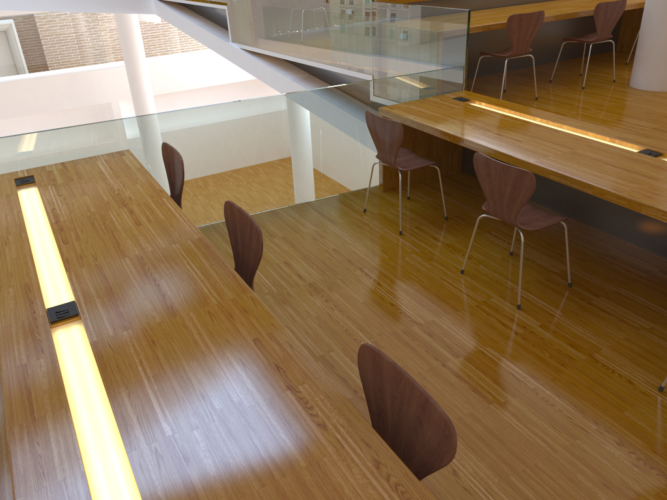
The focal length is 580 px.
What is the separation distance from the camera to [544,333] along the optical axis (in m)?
2.63

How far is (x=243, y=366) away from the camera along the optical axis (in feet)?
5.19

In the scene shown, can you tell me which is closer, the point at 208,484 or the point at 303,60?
the point at 208,484

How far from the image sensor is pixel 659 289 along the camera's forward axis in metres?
2.90

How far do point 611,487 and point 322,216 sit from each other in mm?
2403

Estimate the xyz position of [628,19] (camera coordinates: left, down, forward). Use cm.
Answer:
(-320, -250, 625)

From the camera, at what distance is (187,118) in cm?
346

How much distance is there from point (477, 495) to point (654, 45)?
432cm

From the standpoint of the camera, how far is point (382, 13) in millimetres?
4722

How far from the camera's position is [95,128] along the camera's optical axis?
326cm

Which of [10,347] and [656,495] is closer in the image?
[10,347]

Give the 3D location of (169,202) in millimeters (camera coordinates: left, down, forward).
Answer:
(747, -218, 2625)

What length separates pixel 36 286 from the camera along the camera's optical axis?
2.02 meters

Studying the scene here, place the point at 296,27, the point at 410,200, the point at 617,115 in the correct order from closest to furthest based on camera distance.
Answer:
the point at 410,200, the point at 617,115, the point at 296,27

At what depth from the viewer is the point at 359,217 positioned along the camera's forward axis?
3.81 metres

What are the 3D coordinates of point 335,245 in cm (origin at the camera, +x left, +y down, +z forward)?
(-1, -3, 347)

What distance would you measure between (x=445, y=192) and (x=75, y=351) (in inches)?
116

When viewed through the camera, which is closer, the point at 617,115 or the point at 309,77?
the point at 617,115

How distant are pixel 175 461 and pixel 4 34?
13449 millimetres

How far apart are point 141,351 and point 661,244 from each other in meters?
2.80

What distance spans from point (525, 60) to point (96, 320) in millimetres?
5307

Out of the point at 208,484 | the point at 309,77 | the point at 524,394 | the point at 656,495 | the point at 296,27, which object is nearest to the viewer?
the point at 208,484

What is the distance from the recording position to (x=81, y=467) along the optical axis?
4.27ft
